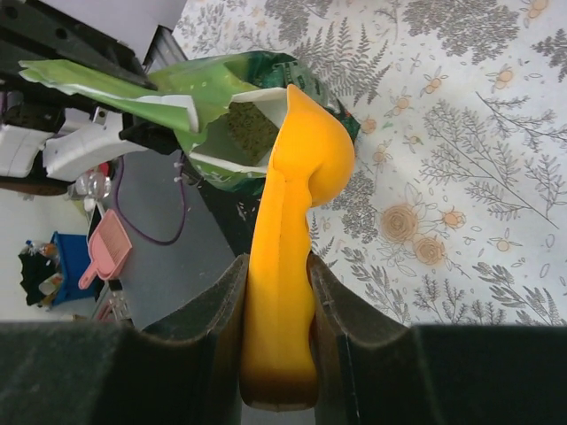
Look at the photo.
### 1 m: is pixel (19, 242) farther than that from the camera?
Yes

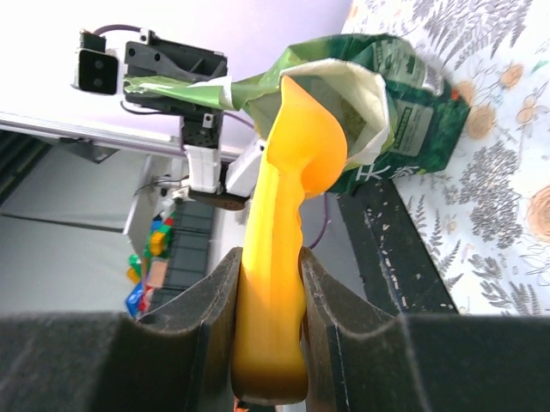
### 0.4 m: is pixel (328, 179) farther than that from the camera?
No

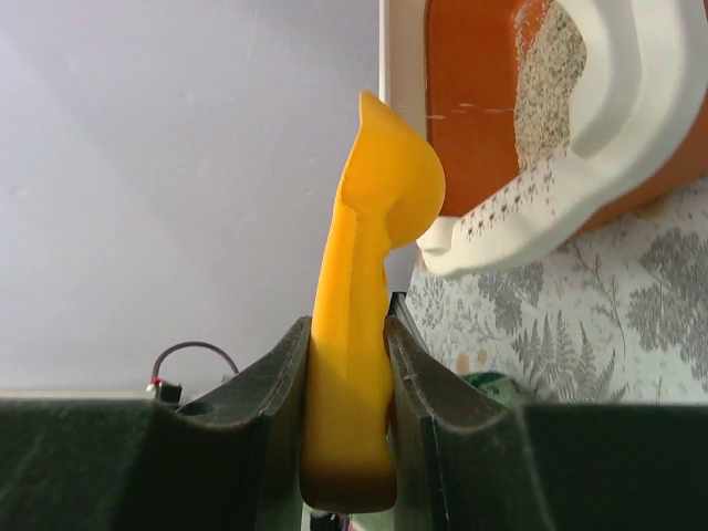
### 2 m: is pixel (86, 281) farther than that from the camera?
No

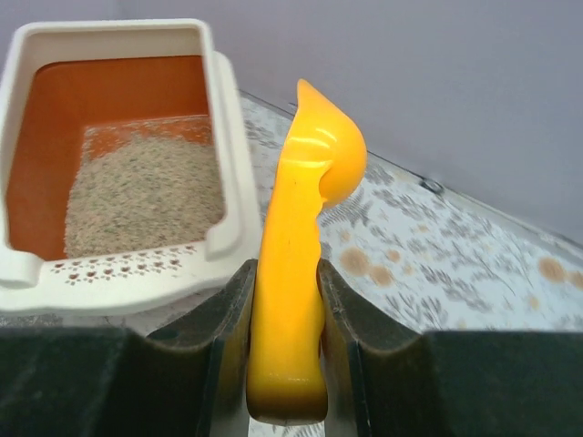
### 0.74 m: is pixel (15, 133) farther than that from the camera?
No

